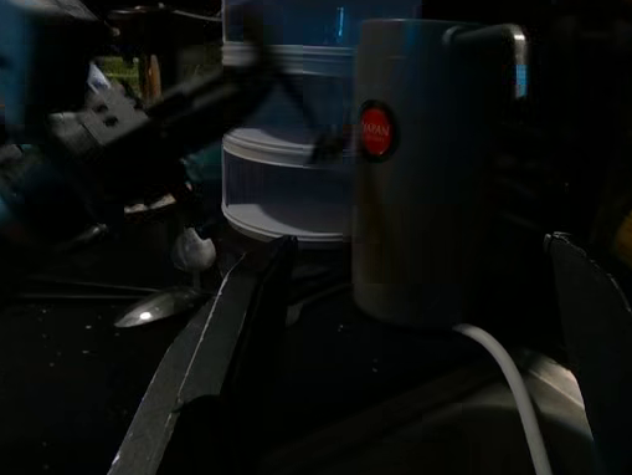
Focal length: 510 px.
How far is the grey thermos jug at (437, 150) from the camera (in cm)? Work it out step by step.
Actual span ~ 23.2 cm
Edges: (430, 327), (443, 22)
Apparent span = sqrt((443 - 430)**2 + (327 - 22)**2) = 305 px
Distance = focal length * actual span / apparent span = 510 * 23.2 / 305 = 38.8 cm
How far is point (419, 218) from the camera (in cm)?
37.9
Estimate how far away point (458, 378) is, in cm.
37.9
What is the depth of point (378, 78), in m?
0.376
